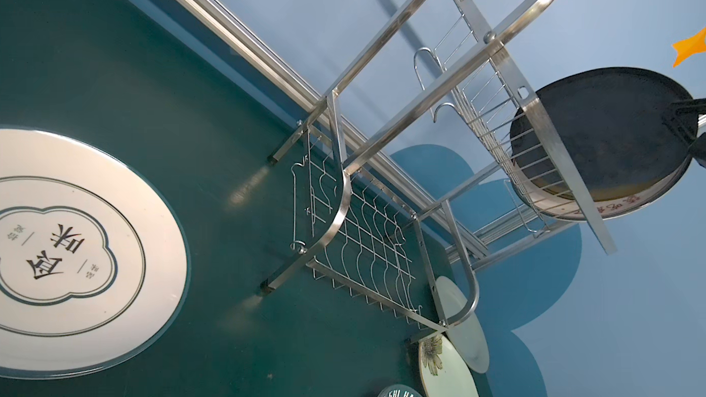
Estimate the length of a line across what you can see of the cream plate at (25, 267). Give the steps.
Actual span ≈ 18.5 cm
Edge pixels: (10, 376), (34, 130)
Apparent span = √((34 - 10)² + (376 - 130)²) = 247 px
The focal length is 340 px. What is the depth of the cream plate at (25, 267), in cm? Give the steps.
Distance from the camera = focal length · actual span / apparent span = 340 · 18.5 / 247 = 25.5 cm
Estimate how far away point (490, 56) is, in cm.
28.2
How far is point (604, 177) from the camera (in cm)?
41.9
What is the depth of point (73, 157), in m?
0.299
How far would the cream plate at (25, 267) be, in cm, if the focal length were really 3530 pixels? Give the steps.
Distance from the camera = focal length · actual span / apparent span = 3530 · 18.5 / 247 = 264.4 cm
